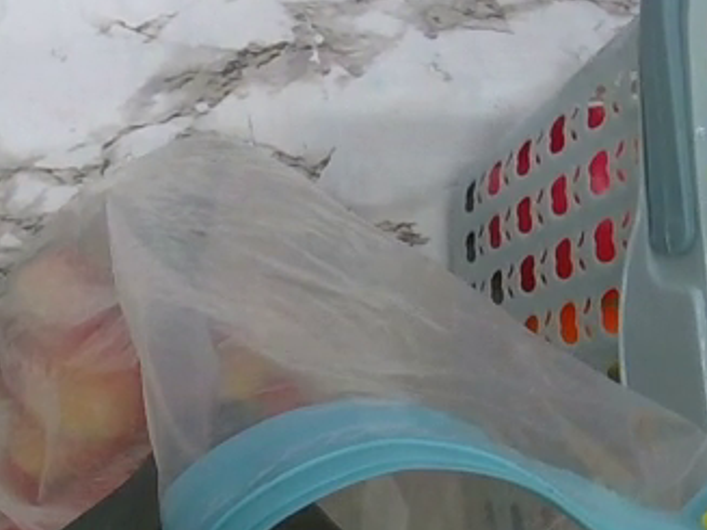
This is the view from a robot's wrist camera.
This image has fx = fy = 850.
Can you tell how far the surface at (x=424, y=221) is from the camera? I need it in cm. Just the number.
38.9
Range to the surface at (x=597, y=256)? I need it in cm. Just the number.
28.3
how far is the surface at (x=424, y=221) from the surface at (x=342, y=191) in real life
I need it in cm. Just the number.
4.1
